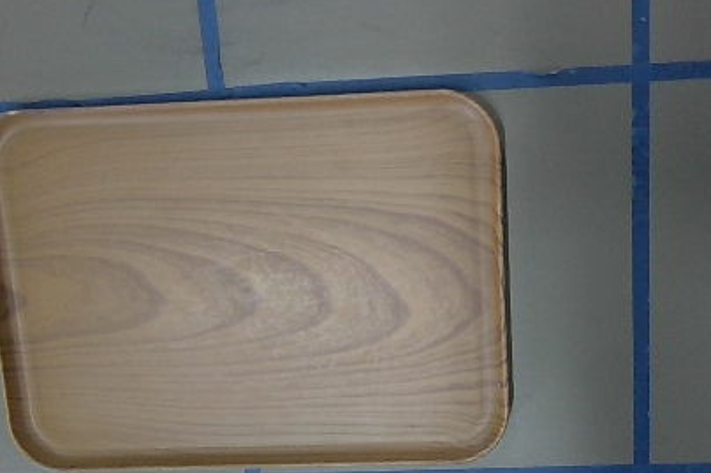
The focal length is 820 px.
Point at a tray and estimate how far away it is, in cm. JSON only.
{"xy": [236, 282], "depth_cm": 49.3}
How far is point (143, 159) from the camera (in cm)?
48.1
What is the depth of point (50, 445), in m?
0.519
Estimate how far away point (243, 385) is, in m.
0.505
